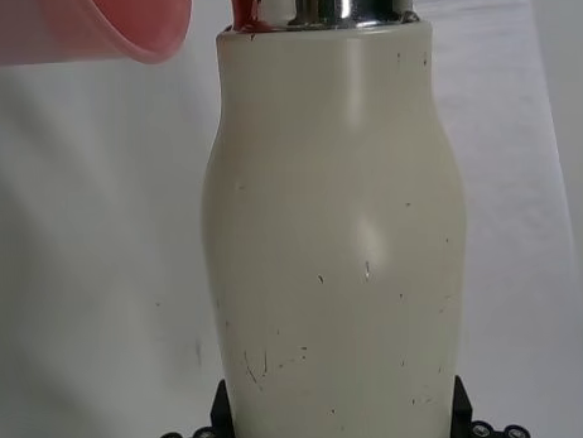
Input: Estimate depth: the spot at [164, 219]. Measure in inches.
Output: Somewhere near 11.5 inches.
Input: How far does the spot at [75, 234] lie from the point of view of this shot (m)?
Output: Close to 0.215 metres.
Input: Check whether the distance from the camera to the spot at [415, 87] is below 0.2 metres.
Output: Yes
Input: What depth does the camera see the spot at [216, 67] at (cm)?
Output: It's 39.7 centimetres away.
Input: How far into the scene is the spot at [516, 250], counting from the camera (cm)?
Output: It's about 49.5 centimetres away.
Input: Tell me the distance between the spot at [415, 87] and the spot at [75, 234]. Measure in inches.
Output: It's about 6.4 inches.
